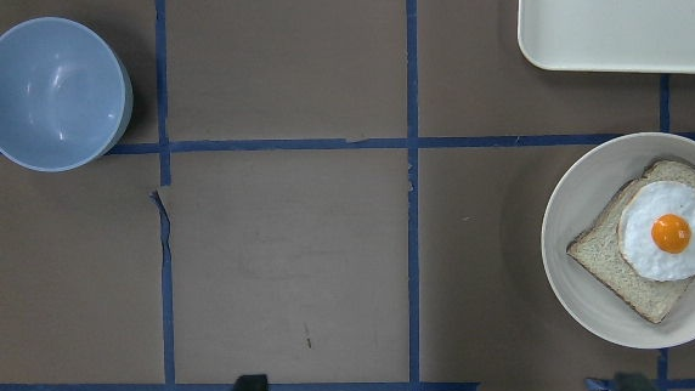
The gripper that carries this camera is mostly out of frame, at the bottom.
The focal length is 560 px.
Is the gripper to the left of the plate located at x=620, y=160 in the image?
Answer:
yes
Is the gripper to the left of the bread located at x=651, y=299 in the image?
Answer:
yes
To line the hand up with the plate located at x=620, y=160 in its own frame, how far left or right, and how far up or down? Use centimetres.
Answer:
right: 19.8 cm; up: 4.0 cm
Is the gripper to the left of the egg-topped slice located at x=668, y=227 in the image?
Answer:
yes
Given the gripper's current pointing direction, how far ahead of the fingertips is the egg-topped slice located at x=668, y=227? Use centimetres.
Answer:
34.9 cm
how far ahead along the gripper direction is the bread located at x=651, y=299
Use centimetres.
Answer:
35.3 cm
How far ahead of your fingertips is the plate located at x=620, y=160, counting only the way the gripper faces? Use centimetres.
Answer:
37.5 cm
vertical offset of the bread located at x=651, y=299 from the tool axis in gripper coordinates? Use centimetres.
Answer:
down: 8.7 cm
